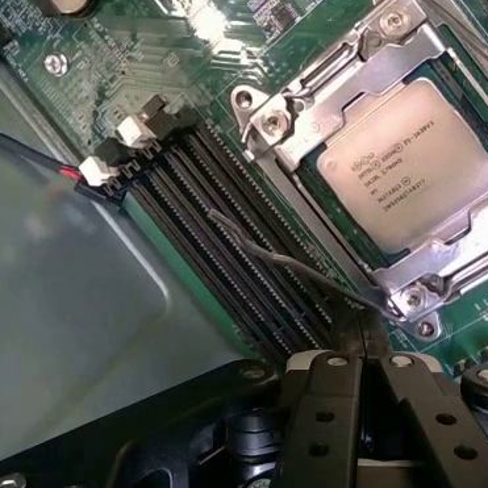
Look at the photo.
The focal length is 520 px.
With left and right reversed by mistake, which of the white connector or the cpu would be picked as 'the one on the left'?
the cpu

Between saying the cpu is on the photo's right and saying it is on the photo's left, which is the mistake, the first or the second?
the second

